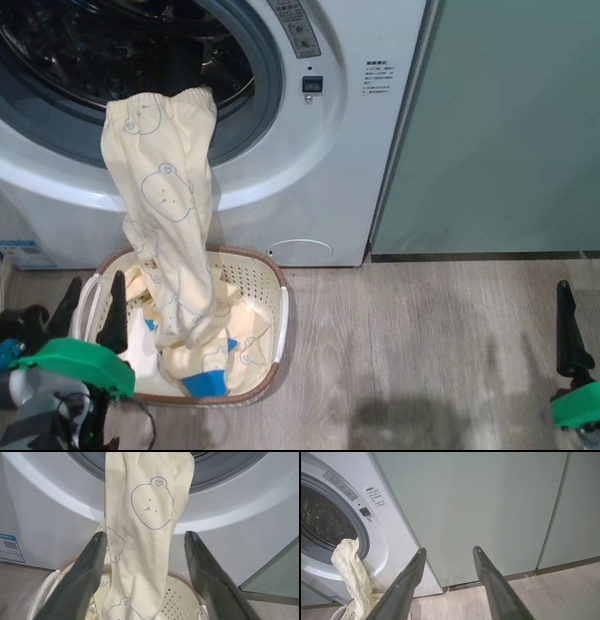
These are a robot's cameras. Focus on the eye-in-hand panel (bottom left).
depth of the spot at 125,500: 11.5 in.
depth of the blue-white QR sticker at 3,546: 17.3 in.
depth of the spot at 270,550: 15.6 in.
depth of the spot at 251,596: 24.4 in.
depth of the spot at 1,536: 16.3 in.
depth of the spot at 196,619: 15.9 in.
